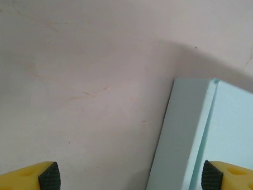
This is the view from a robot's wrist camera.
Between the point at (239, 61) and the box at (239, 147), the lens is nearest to the box at (239, 147).
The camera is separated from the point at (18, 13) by 0.126 m.
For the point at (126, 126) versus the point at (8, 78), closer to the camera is the point at (8, 78).
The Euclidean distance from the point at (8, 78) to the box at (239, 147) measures 0.169 m.
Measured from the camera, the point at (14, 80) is 0.129 m away.
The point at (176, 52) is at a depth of 0.182 m.
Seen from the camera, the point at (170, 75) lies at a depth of 0.182 m.
